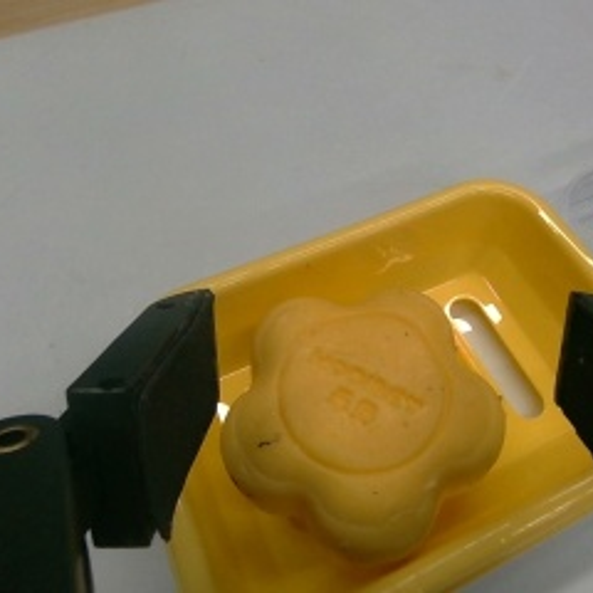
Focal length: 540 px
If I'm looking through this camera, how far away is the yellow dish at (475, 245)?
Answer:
17.2 centimetres from the camera.
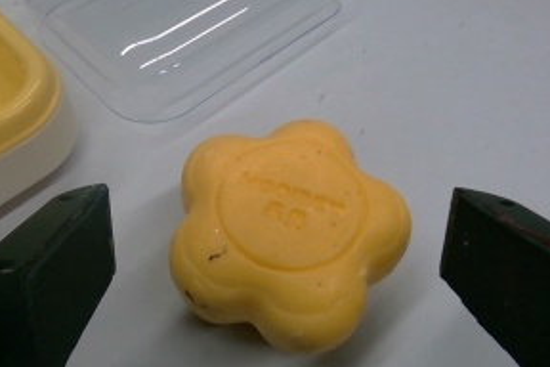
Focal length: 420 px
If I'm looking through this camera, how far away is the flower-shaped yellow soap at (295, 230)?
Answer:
10.0 centimetres from the camera.
